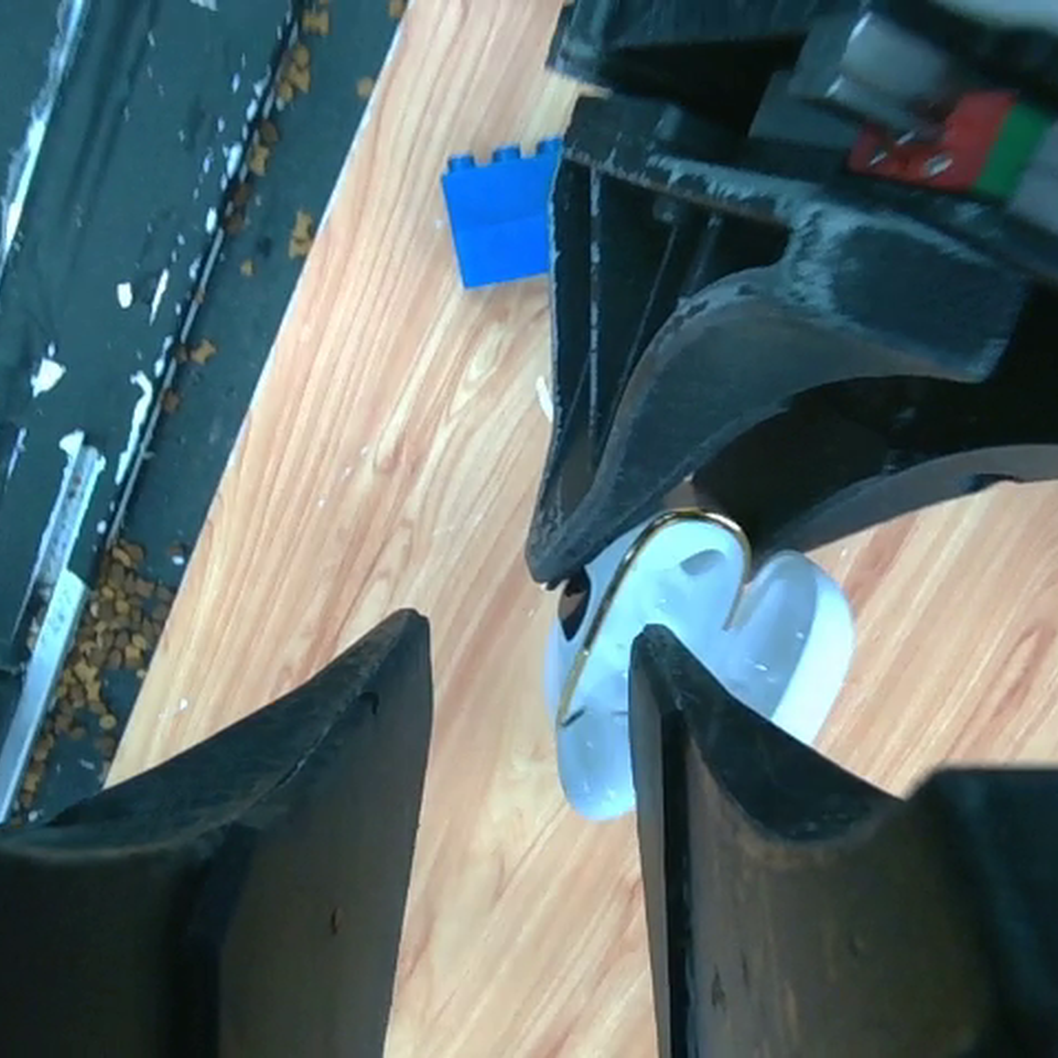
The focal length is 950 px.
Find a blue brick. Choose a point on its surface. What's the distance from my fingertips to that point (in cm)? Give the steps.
Where the fingertips would meet: at (527, 638), depth ≈ 14.9 cm
Blue brick: at (494, 192), depth ≈ 31.8 cm
Ahead = object depth − fingertip depth = 31.8 − 14.9 = 16.9 cm
Right of the fingertips ≈ -1.8 cm
Down from the fingertips ≈ -12.9 cm
Total distance = √(ahead² + right² + down²) = √(16.9² + (-1.8)² + (-12.9)²) = 21.3 cm
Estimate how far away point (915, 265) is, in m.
0.077
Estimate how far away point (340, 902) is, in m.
0.089
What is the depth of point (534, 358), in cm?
36.9
